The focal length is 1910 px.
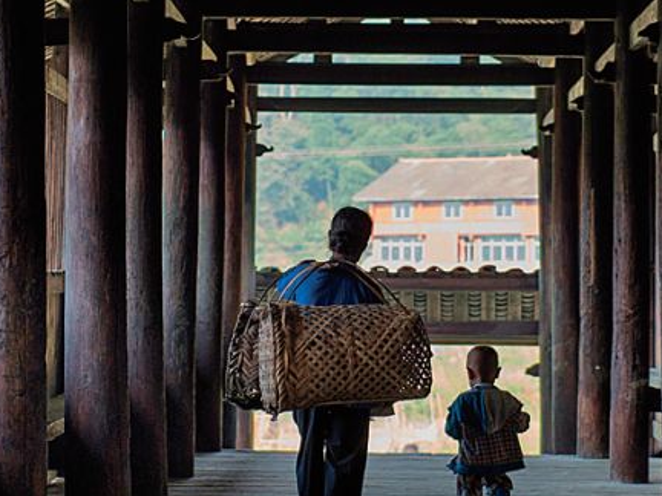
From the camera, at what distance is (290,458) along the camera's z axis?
1435cm

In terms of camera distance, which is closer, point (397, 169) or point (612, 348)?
point (612, 348)

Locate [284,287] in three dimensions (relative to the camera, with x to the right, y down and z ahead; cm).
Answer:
(-20, 17, 837)

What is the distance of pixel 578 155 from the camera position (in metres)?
15.9

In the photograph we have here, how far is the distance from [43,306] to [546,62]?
36.5 ft

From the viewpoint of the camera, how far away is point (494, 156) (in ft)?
176

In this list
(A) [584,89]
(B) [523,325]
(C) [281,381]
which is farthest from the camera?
(B) [523,325]

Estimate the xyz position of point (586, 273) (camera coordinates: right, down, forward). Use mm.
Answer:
(1883, 186, 14125)

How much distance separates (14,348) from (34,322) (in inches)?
4.9

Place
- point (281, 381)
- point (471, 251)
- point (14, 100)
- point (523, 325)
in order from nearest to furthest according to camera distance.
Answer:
1. point (14, 100)
2. point (281, 381)
3. point (523, 325)
4. point (471, 251)

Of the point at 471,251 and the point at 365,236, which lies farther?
the point at 471,251

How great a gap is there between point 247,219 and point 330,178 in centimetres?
4446

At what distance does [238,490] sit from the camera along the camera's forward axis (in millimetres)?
11880

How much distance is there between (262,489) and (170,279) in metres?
1.44

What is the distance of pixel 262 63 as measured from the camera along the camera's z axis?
17.5 m

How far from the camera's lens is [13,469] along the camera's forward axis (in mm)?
6466

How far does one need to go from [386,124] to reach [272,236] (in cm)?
855

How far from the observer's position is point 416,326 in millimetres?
8091

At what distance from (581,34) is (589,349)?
94.1 inches

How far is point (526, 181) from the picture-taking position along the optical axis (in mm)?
50547

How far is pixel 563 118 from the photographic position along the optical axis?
15.7m

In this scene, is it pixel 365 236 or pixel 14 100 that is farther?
pixel 365 236

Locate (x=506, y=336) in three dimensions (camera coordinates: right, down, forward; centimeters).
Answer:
(193, 97, 2111)
